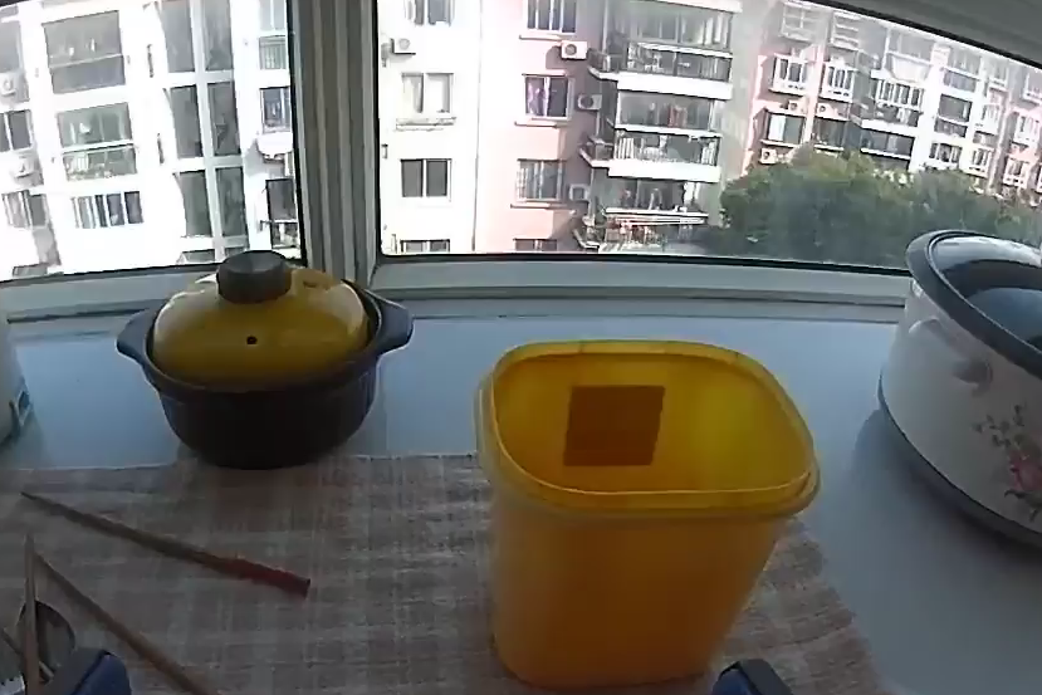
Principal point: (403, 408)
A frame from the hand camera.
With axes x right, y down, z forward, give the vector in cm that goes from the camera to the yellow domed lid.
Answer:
(-9.3, -7.6, 47.3)
